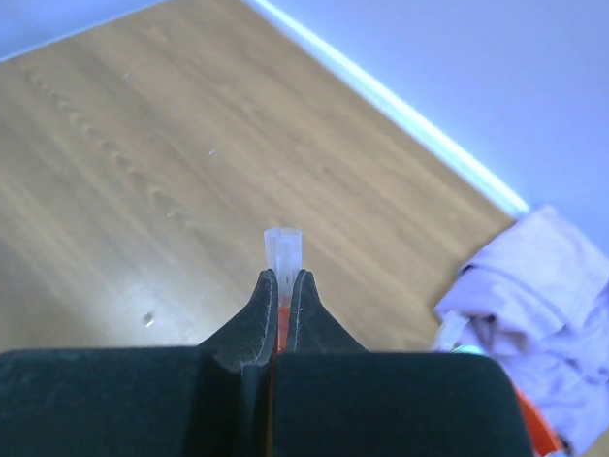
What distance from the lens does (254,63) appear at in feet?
1.737

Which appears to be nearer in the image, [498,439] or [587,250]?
[498,439]

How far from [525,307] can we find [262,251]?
0.268m

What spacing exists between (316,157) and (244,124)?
9.9 cm

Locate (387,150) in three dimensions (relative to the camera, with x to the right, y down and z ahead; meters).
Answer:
(0.109, -0.102, 0.501)

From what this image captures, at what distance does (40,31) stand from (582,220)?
0.738m

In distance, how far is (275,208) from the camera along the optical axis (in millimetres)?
427

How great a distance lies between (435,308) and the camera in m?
0.391

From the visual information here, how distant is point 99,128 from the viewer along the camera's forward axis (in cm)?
43.1

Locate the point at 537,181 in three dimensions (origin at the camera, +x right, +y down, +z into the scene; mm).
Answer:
(302, -60, 488)

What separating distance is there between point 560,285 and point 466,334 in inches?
4.89

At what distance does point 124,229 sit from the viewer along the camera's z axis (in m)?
0.381

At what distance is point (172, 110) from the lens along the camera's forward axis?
1.519ft

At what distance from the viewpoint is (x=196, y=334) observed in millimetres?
348

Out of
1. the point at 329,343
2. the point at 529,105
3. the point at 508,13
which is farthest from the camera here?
the point at 529,105

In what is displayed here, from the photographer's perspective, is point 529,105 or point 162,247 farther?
point 529,105

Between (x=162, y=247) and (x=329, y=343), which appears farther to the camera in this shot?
(x=162, y=247)

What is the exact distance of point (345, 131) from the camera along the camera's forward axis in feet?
1.648

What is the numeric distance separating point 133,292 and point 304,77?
36.4 cm

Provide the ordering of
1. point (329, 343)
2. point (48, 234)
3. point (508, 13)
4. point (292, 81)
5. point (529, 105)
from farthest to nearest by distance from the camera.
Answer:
point (292, 81)
point (529, 105)
point (508, 13)
point (48, 234)
point (329, 343)

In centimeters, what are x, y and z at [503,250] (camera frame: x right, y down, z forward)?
(22.6, 2.5, 42.8)

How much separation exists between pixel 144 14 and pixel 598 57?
1.828 feet

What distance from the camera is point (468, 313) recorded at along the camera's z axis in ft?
1.212
